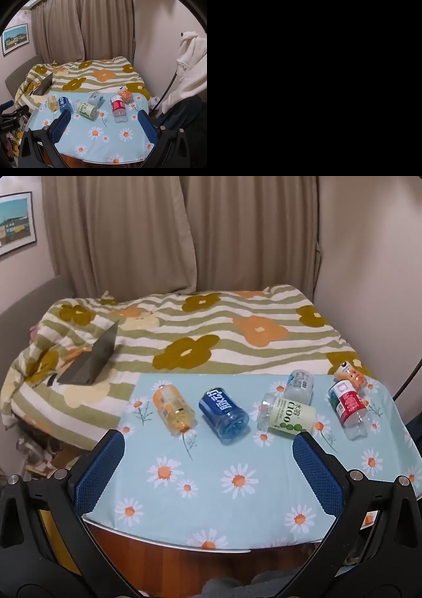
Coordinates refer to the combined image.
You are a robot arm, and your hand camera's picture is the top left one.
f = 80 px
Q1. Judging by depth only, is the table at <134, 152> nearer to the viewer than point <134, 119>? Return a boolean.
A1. true

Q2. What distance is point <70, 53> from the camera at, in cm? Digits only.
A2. 143.0

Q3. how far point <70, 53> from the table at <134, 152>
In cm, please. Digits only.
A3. 174.3

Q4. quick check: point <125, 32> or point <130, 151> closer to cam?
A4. point <130, 151>

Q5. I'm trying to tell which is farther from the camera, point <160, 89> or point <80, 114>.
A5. point <160, 89>

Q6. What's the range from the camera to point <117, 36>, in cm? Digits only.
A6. 130.6

